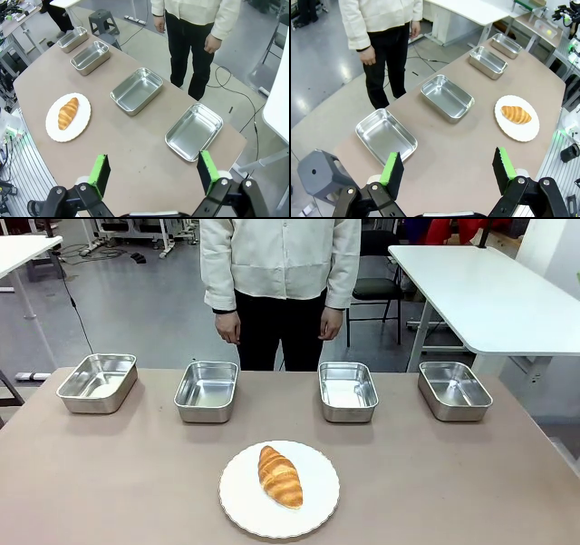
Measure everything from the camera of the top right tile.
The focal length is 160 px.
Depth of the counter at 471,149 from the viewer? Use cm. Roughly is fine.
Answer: 54cm.
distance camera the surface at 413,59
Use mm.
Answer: 2039mm.
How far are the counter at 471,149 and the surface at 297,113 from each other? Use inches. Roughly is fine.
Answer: 76in.
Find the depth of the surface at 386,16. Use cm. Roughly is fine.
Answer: 71cm.
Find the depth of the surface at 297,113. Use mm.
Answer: 1421mm.
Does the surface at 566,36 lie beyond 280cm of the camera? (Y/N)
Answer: N.
